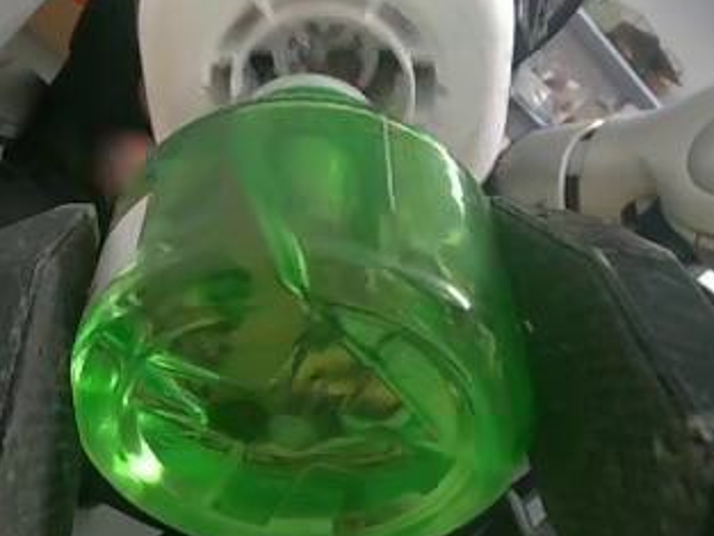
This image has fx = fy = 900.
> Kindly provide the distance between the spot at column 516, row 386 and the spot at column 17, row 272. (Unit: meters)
0.046 m
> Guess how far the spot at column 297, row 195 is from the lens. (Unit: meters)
0.085 m
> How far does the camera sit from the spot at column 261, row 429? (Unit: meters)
0.089 m
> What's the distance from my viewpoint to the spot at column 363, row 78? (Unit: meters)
0.130 m
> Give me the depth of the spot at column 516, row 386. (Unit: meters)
0.085 m
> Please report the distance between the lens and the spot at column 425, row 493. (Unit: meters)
0.092 m
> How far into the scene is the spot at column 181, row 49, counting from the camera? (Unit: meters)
0.126 m
